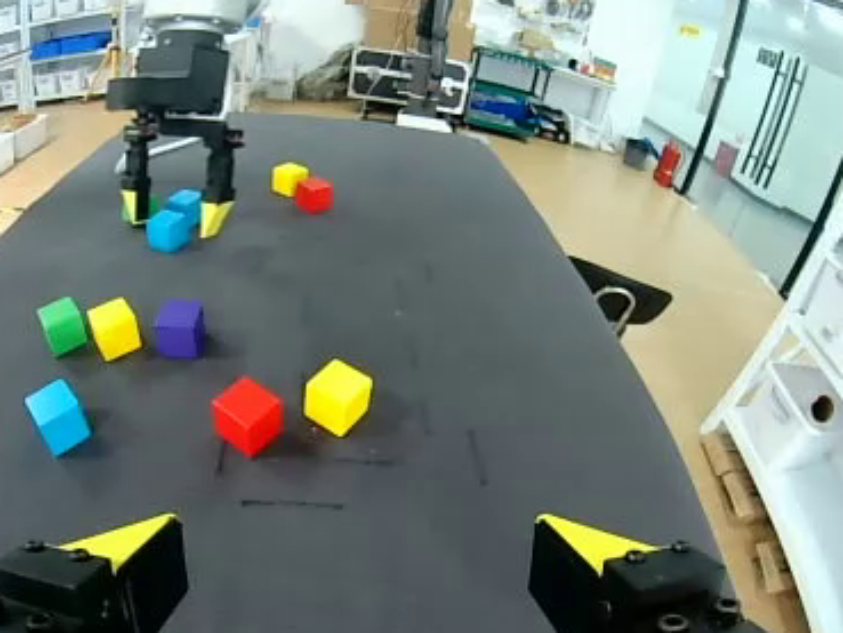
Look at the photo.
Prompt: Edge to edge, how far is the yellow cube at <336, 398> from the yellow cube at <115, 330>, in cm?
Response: 13.4

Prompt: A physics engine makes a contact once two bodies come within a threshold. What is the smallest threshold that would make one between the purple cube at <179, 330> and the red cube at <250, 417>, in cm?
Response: 6.4

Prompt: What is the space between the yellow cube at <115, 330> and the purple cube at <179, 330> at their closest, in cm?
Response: 1.5

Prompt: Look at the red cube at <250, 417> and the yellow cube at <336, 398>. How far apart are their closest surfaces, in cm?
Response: 2.0

